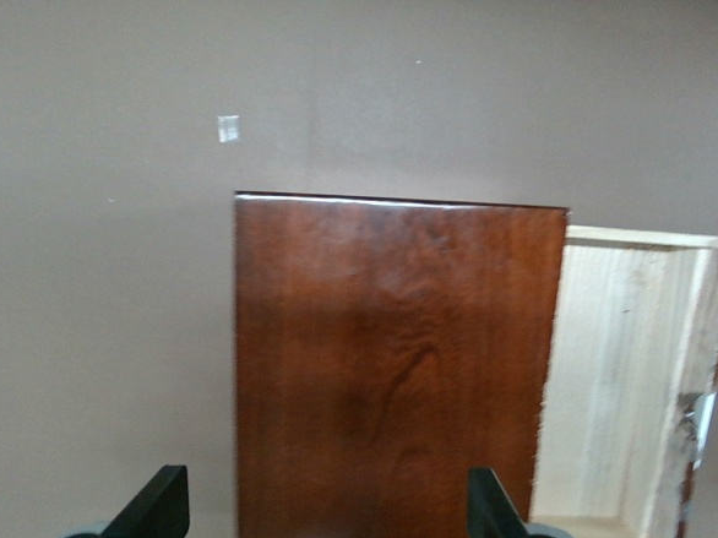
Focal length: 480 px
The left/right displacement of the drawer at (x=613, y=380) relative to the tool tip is 27.2 centimeters to the right.
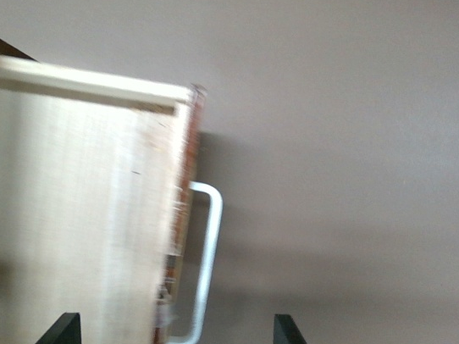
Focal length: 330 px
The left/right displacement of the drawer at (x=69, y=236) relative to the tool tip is 12.4 centimeters to the left.
